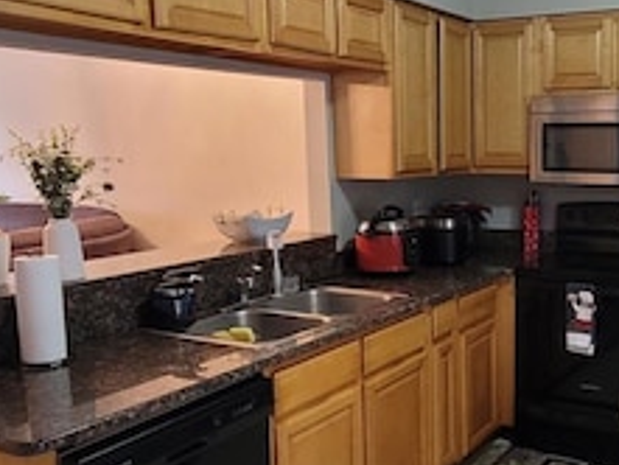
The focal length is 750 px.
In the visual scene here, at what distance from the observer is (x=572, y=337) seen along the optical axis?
325 centimetres

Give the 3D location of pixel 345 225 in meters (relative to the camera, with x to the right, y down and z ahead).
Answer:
(0.20, -0.03, 3.61)

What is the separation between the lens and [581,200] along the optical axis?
374cm

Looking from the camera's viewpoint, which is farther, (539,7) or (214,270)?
(539,7)

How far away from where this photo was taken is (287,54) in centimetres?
278

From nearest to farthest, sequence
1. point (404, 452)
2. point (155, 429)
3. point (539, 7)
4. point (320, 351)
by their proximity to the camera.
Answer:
point (155, 429), point (320, 351), point (404, 452), point (539, 7)

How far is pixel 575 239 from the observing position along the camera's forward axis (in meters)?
3.73

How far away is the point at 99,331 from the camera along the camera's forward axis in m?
2.58

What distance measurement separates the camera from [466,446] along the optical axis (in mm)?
3259

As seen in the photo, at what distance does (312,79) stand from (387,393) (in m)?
1.45

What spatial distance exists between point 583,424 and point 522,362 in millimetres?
409

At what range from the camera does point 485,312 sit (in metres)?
3.37

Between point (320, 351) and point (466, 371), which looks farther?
point (466, 371)

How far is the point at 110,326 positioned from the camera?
8.54 feet

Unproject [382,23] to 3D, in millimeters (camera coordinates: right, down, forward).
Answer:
(327, -871, 3191)

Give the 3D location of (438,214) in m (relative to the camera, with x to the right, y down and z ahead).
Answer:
(0.66, -0.09, 3.74)

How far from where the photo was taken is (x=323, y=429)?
2460 mm

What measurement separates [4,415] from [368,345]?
1.17m

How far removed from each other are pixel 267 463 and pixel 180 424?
1.34 ft

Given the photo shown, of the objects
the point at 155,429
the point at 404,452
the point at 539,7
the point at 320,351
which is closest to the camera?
the point at 155,429

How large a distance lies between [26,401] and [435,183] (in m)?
2.63

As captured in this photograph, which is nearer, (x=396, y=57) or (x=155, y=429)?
(x=155, y=429)

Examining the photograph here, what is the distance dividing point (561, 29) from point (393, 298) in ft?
5.26
